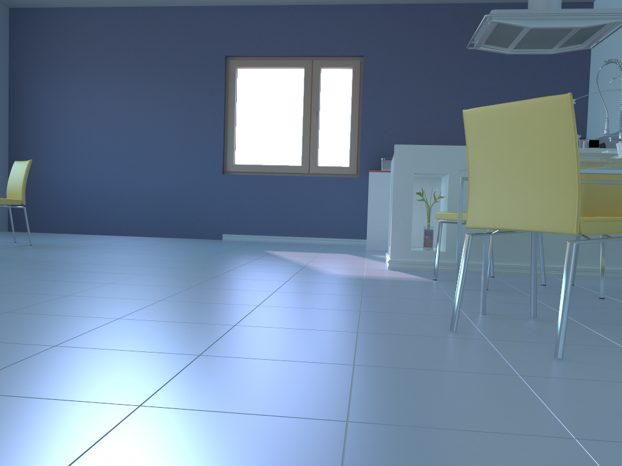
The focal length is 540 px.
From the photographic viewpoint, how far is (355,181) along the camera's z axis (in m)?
5.65

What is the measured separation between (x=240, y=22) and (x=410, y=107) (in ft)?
6.62

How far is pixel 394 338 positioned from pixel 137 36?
17.6 feet

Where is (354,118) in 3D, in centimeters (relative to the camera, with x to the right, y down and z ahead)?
(46, -121, 567)

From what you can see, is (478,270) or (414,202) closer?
(478,270)

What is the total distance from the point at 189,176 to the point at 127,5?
1952 mm

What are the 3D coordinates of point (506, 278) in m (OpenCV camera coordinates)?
(1.15, 0.27, 3.16)

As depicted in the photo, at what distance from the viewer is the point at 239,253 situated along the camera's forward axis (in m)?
4.29

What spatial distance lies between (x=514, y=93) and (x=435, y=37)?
98 cm

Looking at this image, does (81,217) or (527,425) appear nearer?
(527,425)

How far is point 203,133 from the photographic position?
5.82 metres

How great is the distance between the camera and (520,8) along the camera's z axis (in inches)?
212

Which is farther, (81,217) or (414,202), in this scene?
(81,217)

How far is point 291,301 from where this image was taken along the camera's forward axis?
2180 mm

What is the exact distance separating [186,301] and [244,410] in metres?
1.15

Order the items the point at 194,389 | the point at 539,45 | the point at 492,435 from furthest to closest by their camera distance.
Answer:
the point at 539,45, the point at 194,389, the point at 492,435

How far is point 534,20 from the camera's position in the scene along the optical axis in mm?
3324

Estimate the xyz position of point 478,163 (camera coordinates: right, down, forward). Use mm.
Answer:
(515, -214, 1658)

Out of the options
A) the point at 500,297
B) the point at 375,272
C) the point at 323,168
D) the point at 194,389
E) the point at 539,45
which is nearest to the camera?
the point at 194,389

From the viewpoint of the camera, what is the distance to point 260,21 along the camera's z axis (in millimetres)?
5694

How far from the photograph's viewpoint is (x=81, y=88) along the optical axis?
19.5ft

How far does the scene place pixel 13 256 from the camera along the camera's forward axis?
3.54m

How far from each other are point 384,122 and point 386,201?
102 centimetres
